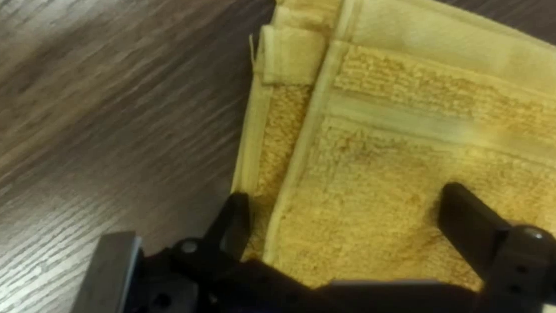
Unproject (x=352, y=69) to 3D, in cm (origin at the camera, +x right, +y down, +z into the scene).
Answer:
(2.6, -3.1, 12.9)

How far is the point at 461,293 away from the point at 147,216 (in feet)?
0.40

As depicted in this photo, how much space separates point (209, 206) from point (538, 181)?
0.14 m

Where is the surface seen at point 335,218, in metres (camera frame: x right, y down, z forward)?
(0.024, 0.025, 0.148)

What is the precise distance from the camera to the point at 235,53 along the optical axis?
137mm

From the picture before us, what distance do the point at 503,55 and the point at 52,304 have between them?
217 mm

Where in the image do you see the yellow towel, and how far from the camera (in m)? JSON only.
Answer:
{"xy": [406, 140], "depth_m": 0.140}

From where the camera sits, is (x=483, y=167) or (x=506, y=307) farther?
(x=483, y=167)

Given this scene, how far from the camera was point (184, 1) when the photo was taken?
0.13m

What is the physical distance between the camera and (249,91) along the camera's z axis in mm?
143

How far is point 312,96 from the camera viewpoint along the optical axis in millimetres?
132

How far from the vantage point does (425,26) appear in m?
0.13

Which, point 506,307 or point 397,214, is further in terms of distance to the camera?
point 397,214

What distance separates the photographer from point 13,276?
161mm

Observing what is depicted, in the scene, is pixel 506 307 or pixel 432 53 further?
pixel 432 53

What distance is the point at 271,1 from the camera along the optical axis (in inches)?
5.18

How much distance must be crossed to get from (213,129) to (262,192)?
32mm

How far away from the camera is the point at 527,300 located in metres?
0.08
